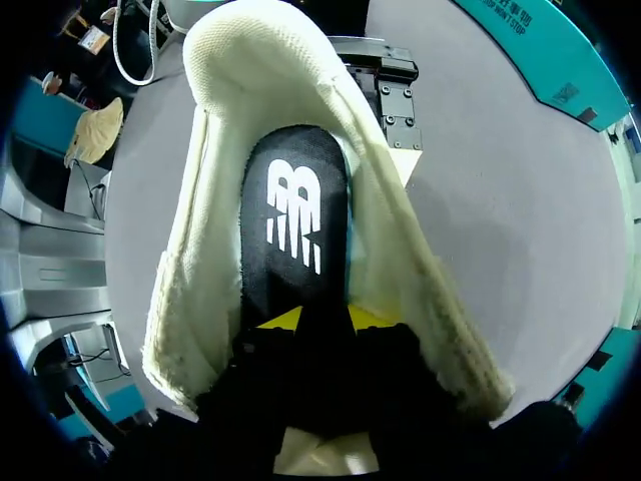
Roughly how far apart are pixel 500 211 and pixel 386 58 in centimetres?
13.7

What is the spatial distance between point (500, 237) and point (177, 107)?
1.178 feet

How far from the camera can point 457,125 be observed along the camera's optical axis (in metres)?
0.14

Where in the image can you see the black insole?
(295,210)

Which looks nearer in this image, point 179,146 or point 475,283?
point 475,283

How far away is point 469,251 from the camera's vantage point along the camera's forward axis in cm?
12.6

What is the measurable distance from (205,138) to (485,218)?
178 mm

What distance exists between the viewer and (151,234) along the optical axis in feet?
0.55

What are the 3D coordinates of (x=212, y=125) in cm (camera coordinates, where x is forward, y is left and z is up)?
(6.8, 4.4, 4.1)

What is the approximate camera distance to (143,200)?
0.577 feet

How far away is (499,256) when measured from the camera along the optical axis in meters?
0.12

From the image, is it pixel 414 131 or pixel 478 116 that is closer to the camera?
pixel 414 131

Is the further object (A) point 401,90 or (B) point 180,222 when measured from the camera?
(A) point 401,90

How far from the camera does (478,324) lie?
0.390 feet

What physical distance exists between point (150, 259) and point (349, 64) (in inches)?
9.74

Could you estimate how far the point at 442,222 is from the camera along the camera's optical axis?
0.430 ft

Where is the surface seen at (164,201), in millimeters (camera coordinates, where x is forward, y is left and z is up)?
(169, 162, 29)

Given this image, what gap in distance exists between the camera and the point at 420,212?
134mm
